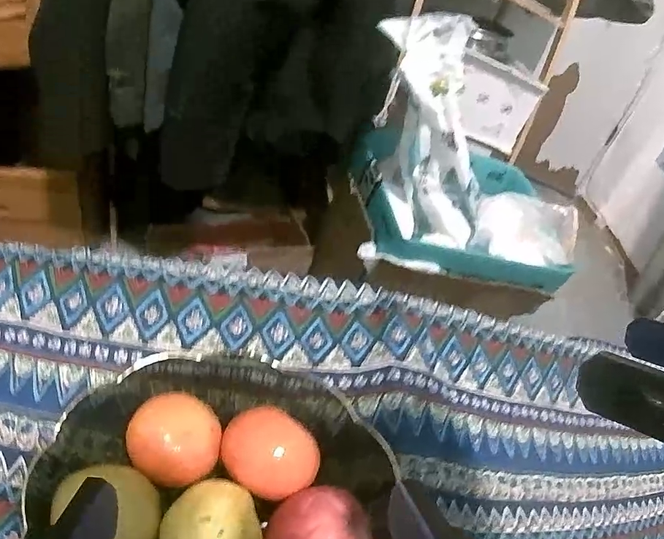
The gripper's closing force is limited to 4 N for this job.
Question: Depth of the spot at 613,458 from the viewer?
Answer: approximately 16.8 inches

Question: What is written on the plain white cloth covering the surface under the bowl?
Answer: The cloth isn't plain white; it is a mostly blue patterned cloth with diamonds and zigzags.

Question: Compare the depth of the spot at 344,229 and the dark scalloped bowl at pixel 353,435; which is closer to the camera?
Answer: the dark scalloped bowl at pixel 353,435

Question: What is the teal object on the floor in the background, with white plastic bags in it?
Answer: A plastic bin or tub

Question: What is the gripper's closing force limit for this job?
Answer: 4 N

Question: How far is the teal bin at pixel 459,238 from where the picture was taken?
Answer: approximately 25.5 inches

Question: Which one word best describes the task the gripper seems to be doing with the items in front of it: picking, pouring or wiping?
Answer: Picking

